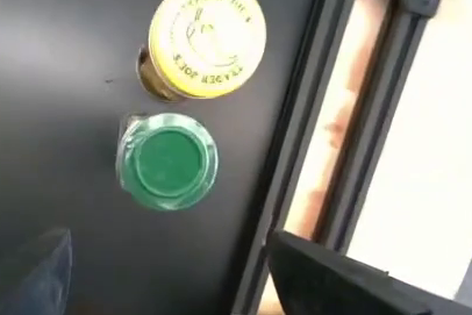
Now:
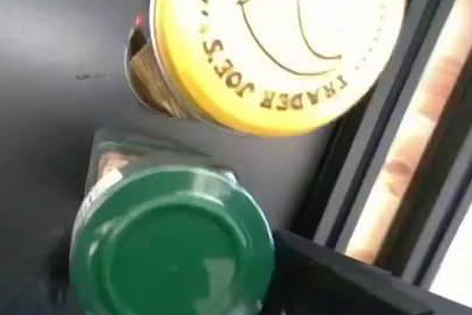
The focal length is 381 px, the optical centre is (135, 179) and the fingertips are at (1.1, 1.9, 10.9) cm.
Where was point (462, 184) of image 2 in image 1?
[376, 135]
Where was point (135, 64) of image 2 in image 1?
[143, 69]
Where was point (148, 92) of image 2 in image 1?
[152, 86]
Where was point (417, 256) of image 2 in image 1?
[348, 193]
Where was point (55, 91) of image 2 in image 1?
[92, 93]
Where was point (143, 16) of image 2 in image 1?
[145, 43]
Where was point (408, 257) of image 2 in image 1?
[341, 194]
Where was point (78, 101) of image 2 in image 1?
[107, 98]
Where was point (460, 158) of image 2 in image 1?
[371, 115]
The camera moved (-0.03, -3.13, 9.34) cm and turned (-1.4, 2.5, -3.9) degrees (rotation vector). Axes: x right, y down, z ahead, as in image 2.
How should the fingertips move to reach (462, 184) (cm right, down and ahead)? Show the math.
Same point in image 1: (376, 135)
Lens distortion: small
With the camera's turn undone = (376, 135) rotated by (1.4, -2.5, 3.9) degrees = (357, 142)
Shift in x = 357 - 462 = -105 px
Pixels from centre = 357 - 135 = 222 px
Depth = (focal length · move right - pixels from centre · move ahead) / shift = (381 · (-0.03) - 222 · 9.34) / (-105) = (-11.43 - 2073.48) / (-105) = -2084.91 / (-105) = 19.9 cm
Right of the camera ≈ 17.3 cm
Down from the camera ≈ 0.2 cm
Offset = (right, down, depth) - fingertips = (17.3, 0.2, 19.9) - (1.1, 1.9, 10.9) = (16.2, -1.7, 9.0) cm
Would the fingertips close on that exact spot? no
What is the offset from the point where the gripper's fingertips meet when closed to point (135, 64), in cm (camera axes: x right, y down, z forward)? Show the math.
Same point in image 1: (143, 69)
Lens distortion: small
With the camera's turn undone = (143, 69) rotated by (1.4, -2.5, 3.9) degrees = (134, 59)
Shift in y = 59 - 64 = -5 px, too small to triangulate
Estimated depth ≈ 15.5 cm
Right of the camera = (x - centre x) · depth / focal length = (135 - 135) · 15.5 / 381 = 0.0 cm
Down from the camera = (y - centre y) · depth / focal length = (64 - 179) · 15.5 / 381 = -4.7 cm
Offset = (right, down, depth) - fingertips = (0.0, -4.7, 15.5) - (1.1, 1.9, 10.9) = (-1.1, -6.6, 4.6) cm
Would the fingertips close on that exact spot? no
